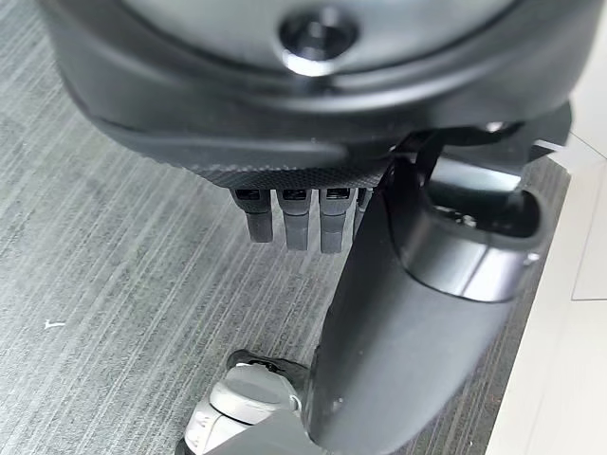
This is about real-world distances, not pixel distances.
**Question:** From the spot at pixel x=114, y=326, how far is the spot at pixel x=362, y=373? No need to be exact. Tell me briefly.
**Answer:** About 58 cm.

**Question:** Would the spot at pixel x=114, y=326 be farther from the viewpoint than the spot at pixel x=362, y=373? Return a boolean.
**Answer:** true

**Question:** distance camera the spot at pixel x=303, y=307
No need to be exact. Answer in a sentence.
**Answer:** The depth is 58 cm.

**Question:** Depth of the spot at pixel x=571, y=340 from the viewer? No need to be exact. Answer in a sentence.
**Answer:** The spot at pixel x=571, y=340 sits about 58 cm away.

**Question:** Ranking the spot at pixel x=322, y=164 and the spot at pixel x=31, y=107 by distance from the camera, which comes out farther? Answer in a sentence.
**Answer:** It's the spot at pixel x=31, y=107.

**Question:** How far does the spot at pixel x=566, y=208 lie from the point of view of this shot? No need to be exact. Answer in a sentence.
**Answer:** It's roughly 75 cm from the lens.

